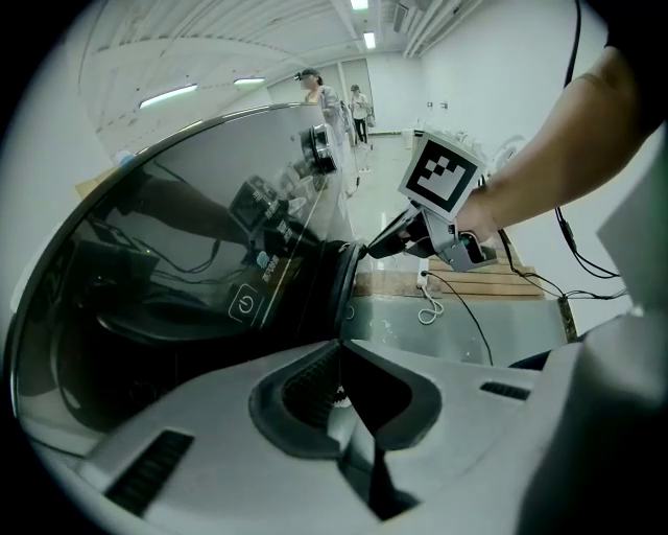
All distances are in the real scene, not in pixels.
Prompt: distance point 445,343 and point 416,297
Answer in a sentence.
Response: That's roughly 283mm.

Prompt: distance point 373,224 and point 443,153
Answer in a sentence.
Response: That's roughly 1594mm.

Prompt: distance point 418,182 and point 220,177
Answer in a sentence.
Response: That's roughly 165mm.

